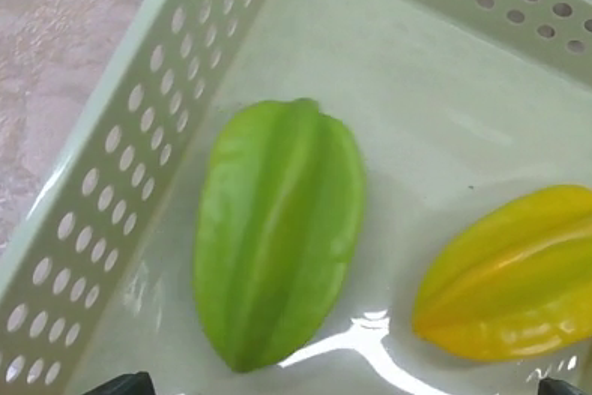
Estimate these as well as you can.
To turn away from the yellow ribbed starfruit at <532, 274>, should the wrist camera pan right or left? Left
Suppose the green ribbed starfruit at <278, 229> stays put and the yellow ribbed starfruit at <532, 274> gets nudged away from it. Seen from the camera, does the yellow ribbed starfruit at <532, 274> slide right or left? Right
